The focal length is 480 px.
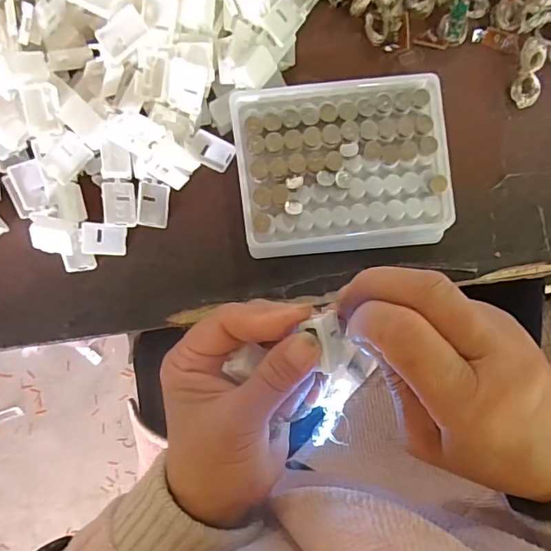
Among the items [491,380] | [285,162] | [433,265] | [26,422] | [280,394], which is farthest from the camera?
[26,422]

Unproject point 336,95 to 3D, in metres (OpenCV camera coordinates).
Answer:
(0.038, -0.109, 0.314)

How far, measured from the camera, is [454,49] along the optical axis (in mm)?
349

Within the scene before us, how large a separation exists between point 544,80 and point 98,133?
0.971 ft

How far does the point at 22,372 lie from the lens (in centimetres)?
101.7

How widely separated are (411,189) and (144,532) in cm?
25.2

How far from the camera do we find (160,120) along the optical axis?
308mm

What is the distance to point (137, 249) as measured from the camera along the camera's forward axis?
0.329 m

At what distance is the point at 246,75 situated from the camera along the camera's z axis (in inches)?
12.18

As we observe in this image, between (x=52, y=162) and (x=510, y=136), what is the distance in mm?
300

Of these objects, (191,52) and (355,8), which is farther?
(355,8)

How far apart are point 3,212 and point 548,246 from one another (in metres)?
0.370

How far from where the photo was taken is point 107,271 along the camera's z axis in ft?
1.076

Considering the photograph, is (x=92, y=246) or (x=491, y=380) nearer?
(x=491, y=380)

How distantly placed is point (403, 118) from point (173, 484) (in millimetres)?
254

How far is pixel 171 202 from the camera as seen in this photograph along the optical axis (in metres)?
0.330

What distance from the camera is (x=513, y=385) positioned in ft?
0.560

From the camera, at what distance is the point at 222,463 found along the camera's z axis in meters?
0.223

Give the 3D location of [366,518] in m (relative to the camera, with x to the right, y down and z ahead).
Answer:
(0.041, 0.110, 0.205)

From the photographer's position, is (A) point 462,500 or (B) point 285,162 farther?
(A) point 462,500

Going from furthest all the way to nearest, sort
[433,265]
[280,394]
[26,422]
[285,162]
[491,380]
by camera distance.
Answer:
[26,422], [433,265], [285,162], [280,394], [491,380]

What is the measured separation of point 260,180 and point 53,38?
0.144 meters

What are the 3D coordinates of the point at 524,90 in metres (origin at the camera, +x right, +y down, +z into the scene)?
(0.171, -0.124, 0.342)
